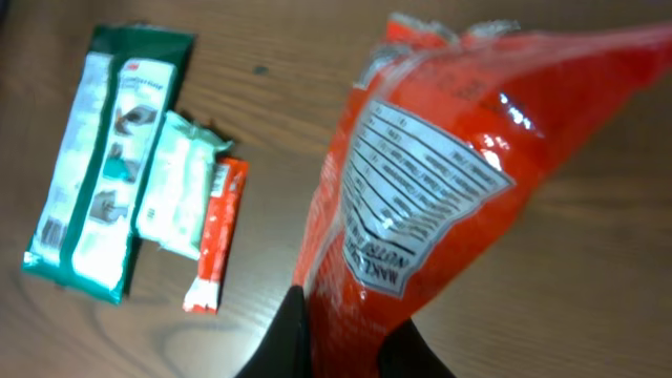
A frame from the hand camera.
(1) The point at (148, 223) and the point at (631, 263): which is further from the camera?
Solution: the point at (148, 223)
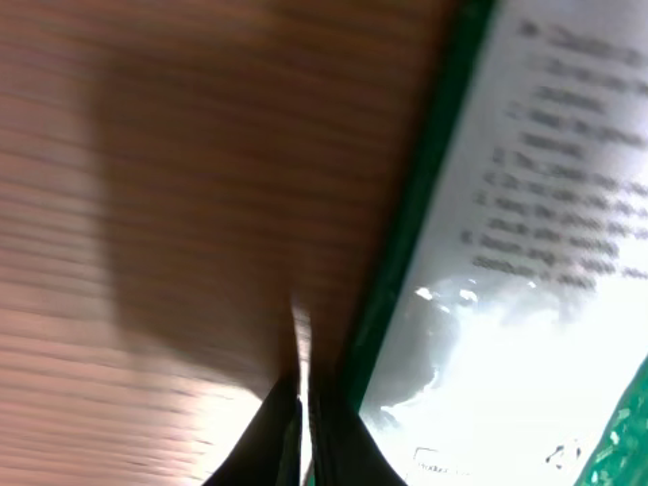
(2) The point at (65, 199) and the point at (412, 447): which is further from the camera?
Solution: the point at (412, 447)
